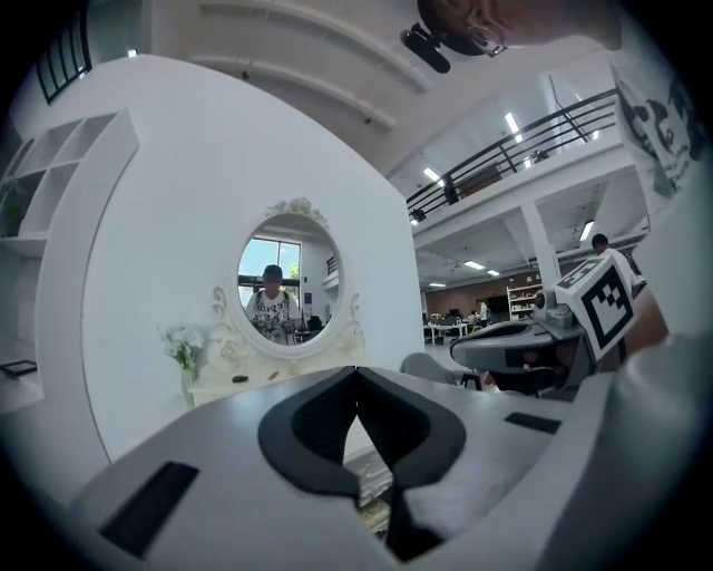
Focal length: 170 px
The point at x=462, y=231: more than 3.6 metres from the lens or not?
Nope

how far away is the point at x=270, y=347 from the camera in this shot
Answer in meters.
0.57 metres or so.

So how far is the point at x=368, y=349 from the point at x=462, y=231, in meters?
Around 2.78 metres, point to point.

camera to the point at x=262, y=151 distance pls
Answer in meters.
Around 0.67 metres.

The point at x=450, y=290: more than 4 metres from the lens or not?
Yep

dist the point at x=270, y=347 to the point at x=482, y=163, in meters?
About 3.85 metres, straight-line.

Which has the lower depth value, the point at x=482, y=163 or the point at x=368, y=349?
The point at x=368, y=349 is nearer the lens.

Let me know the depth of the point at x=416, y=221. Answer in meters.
About 3.65 metres.

